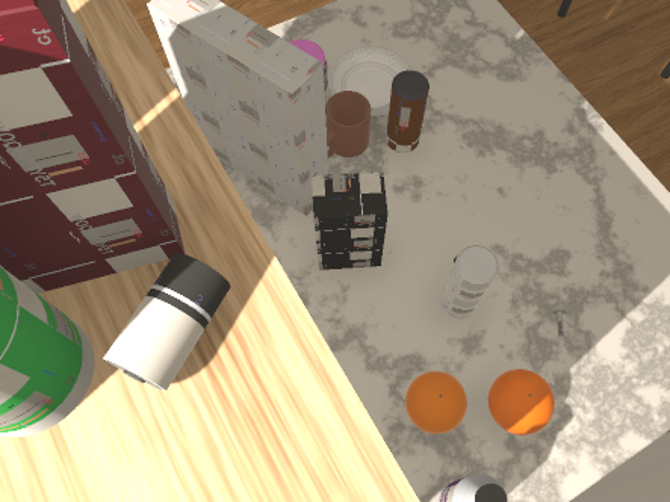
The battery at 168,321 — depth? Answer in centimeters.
Depth: 28.1 centimetres.
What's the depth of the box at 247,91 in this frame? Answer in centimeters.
Roughly 70.1 centimetres.
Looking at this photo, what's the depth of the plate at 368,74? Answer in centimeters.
Around 99.7 centimetres.
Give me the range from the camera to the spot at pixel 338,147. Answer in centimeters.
Depth: 91.4 centimetres.
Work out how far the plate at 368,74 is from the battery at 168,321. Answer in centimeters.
It's about 80.0 centimetres.
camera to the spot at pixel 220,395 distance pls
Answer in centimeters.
29.8 centimetres.
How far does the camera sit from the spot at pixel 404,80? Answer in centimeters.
I'd estimate 82.5 centimetres.
